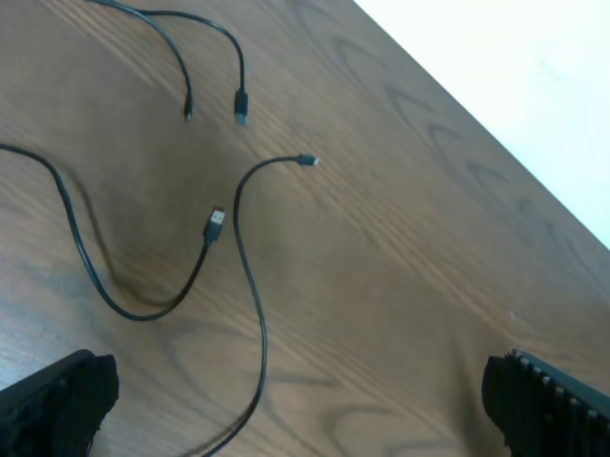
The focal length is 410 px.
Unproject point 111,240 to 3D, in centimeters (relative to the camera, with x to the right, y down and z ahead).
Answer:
(-18.0, 1.1, 38.1)

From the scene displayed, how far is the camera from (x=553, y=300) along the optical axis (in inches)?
29.05

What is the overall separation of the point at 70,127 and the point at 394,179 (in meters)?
0.410

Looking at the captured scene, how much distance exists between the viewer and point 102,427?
1.125 feet

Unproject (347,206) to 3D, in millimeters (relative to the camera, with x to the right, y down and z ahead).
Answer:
(55, -29, 539)

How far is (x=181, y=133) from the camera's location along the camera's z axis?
1.449 ft

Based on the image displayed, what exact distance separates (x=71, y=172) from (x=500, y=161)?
0.687 metres

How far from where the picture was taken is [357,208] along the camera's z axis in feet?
1.795

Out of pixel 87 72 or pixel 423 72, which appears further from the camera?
pixel 423 72

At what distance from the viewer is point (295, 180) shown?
1.659 feet

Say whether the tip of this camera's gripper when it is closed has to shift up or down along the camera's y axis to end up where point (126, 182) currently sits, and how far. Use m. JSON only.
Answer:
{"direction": "up", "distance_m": 0.079}

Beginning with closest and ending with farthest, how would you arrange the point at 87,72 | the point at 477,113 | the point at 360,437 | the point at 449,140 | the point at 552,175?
the point at 87,72, the point at 360,437, the point at 449,140, the point at 477,113, the point at 552,175

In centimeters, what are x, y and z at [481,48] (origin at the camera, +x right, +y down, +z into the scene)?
(27.3, -27.9, 63.8)

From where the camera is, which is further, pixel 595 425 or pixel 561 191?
pixel 561 191

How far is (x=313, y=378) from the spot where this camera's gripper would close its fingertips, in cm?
38.4

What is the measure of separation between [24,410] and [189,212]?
1.205 feet

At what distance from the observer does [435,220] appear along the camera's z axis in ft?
2.037

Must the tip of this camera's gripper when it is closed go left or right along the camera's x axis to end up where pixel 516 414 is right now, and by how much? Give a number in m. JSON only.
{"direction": "right", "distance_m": 0.047}

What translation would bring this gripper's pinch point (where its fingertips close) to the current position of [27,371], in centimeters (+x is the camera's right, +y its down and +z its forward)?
(-22.1, 8.1, 23.1)

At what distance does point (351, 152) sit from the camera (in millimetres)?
564

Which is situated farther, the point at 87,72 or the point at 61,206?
the point at 87,72

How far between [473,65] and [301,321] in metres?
0.503

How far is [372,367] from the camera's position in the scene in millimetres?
499

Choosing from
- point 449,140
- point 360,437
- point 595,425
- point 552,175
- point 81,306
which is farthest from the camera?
point 552,175

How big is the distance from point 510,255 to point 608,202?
0.901ft

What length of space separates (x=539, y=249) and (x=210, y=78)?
25.21 inches

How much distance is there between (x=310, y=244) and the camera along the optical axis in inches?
19.49
